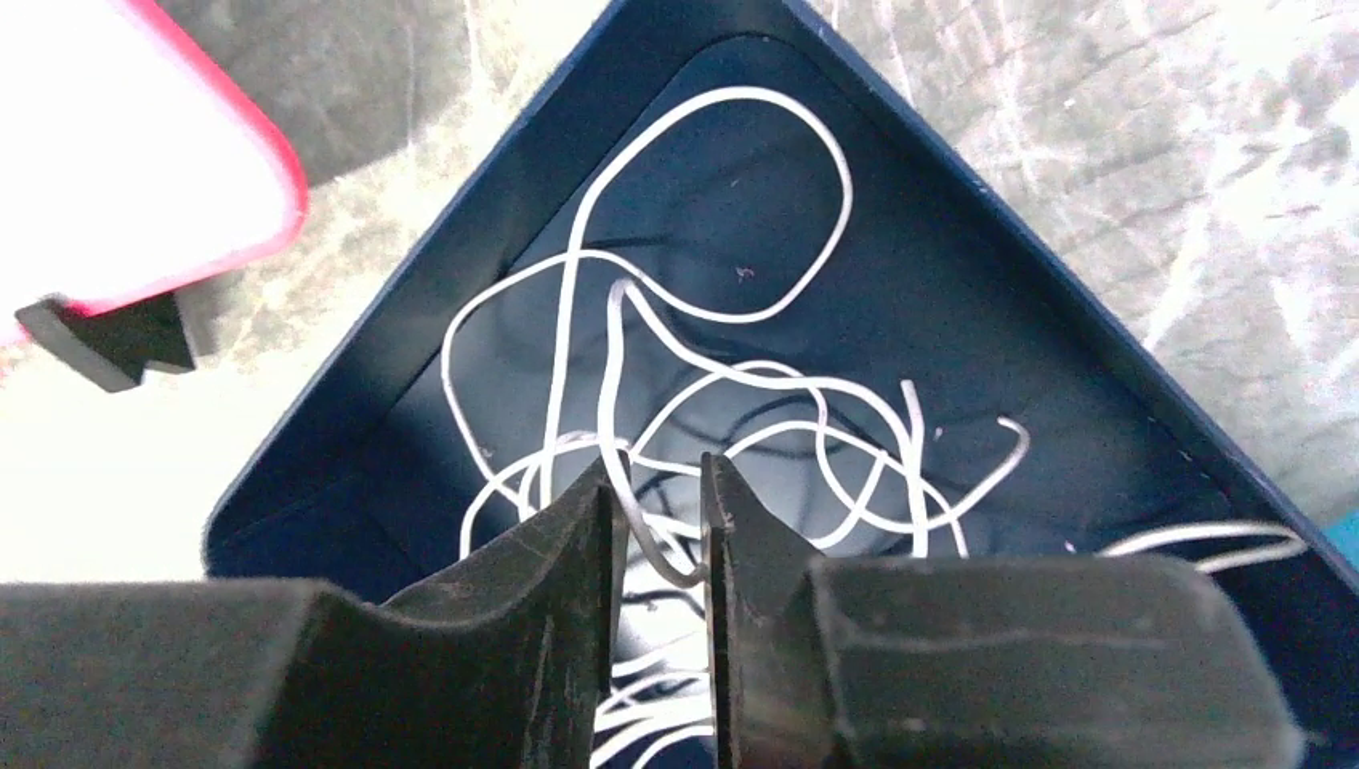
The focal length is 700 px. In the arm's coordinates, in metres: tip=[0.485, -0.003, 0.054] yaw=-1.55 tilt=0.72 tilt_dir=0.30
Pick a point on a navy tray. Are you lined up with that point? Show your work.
Navy tray: pixel (946, 303)
Spot straight below the gripper: (705, 424)
Gap right in the picture ≈ 0.059 m
Gap up in the picture ≈ 0.034 m
Picture right, in the arm's axes = (cos(yaw), sin(yaw)) = (cos(-1.55), sin(-1.55)) = (0.021, -1.000)
Picture up, in the arm's axes = (-sin(yaw), cos(yaw)) = (1.000, 0.021)
Move = gap right × picture right + gap up × picture up = 0.059 × (0.021, -1.000) + 0.034 × (1.000, 0.021) = (0.035, -0.058) m
Target = tip + move = (0.485, -0.003) + (0.035, -0.058) = (0.520, -0.061) m
Distance to move = √(0.035² + (-0.058)²) = 0.068 m
Lined up (within 0.02 m)? 0.068 ≥ 0.02, so no
